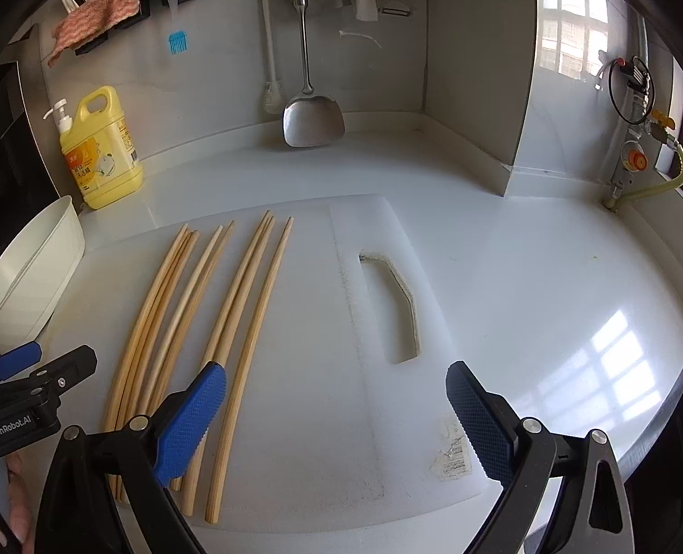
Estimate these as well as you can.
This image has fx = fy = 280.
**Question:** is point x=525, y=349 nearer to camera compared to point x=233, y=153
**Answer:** Yes.

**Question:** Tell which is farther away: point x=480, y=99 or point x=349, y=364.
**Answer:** Point x=480, y=99 sits farther back.

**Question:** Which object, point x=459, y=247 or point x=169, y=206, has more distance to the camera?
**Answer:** Point x=169, y=206.

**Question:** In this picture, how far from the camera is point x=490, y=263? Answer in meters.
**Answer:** 0.22 meters, roughly.

